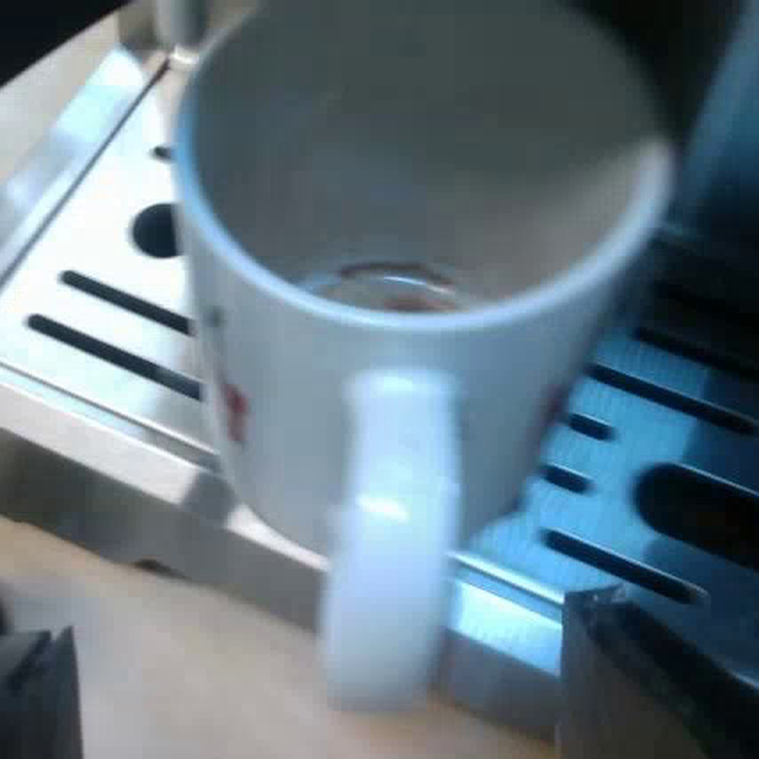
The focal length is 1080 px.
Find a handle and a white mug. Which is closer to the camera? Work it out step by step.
Handle: pixel (400, 511), depth ≈ 16.3 cm
White mug: pixel (455, 160), depth ≈ 22.4 cm
Comparison: 16.3 < 22.4
Closer to the camera: handle
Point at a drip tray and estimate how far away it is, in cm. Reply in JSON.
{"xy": [694, 484], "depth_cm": 25.7}
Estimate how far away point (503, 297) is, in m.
0.242
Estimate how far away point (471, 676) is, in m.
0.257
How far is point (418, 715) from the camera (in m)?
0.285
